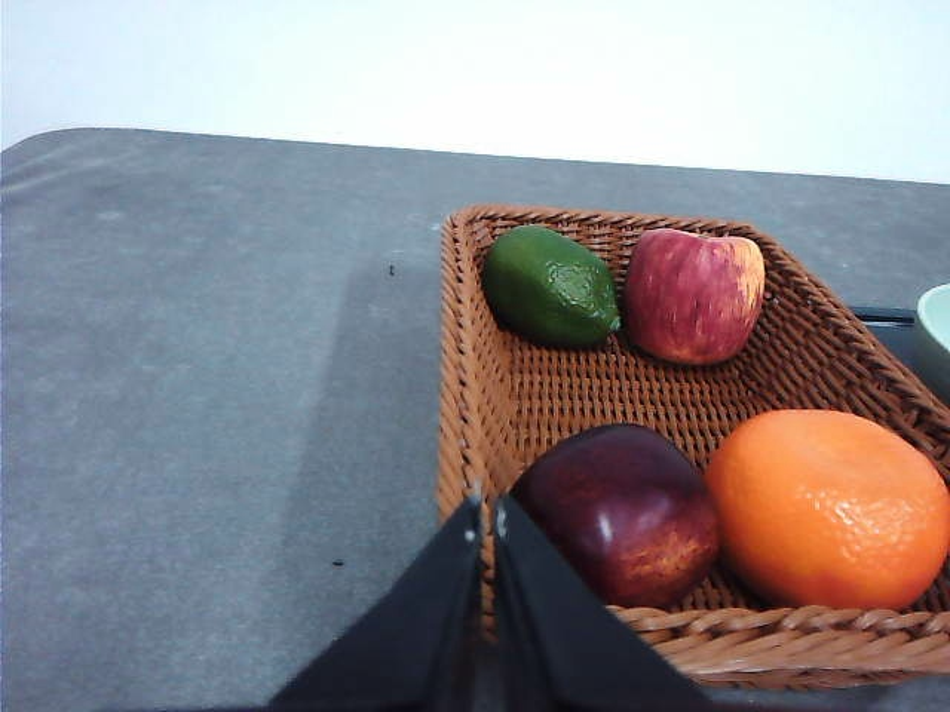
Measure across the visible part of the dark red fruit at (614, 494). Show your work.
Actual size ≈ 5.8 cm
Edge pixels: (568, 439), (693, 587)
Size in pixels = √((693 - 568)² + (587 - 439)²) = 194 px
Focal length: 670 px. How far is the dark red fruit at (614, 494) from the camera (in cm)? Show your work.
Distance from the camera = focal length · actual size / size in pixels = 670 · 5.8 / 194 = 20.0 cm
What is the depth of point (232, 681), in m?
0.214
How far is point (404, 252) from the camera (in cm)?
49.1
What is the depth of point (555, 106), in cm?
69.2
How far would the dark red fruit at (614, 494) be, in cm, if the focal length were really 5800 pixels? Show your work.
Distance from the camera = focal length · actual size / size in pixels = 5800 · 5.8 / 194 = 173.4 cm
